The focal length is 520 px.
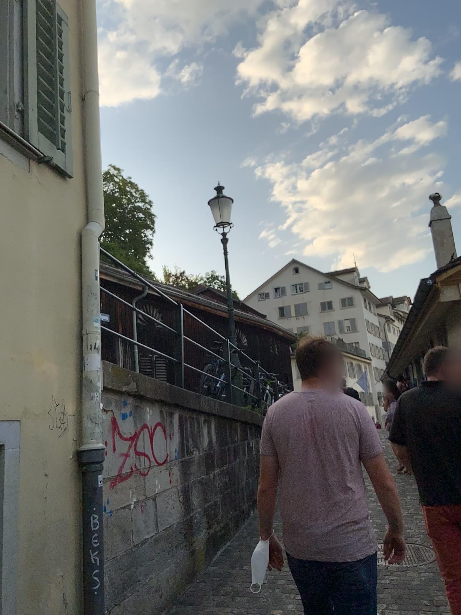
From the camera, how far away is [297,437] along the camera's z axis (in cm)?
224

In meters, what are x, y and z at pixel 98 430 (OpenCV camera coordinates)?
(-0.80, 0.75, 3.10)

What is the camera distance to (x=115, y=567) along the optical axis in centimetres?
323

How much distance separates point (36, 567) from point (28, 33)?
2.89m

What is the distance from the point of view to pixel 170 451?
4492 mm

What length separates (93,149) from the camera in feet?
11.9

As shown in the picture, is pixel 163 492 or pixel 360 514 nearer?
pixel 360 514

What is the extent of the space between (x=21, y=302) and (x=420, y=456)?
7.71 ft

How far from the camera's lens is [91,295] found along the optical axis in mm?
3176

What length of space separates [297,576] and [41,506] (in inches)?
51.4

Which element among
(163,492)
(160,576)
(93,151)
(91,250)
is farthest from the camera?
(163,492)

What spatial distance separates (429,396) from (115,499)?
2079 mm

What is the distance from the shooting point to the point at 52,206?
3.03m

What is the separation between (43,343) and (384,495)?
1.85 m

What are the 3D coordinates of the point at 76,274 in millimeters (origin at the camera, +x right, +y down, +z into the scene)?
(-945, -195, 3154)

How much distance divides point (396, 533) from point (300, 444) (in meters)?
0.57

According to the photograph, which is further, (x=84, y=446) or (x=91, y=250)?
(x=91, y=250)

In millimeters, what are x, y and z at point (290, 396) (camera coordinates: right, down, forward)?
(271, 416, 2367)

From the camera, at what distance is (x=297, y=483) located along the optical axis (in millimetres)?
2195

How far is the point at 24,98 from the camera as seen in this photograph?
285 centimetres

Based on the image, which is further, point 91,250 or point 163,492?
point 163,492

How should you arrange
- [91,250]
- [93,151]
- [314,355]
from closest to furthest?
[314,355]
[91,250]
[93,151]

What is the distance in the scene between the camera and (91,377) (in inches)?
122
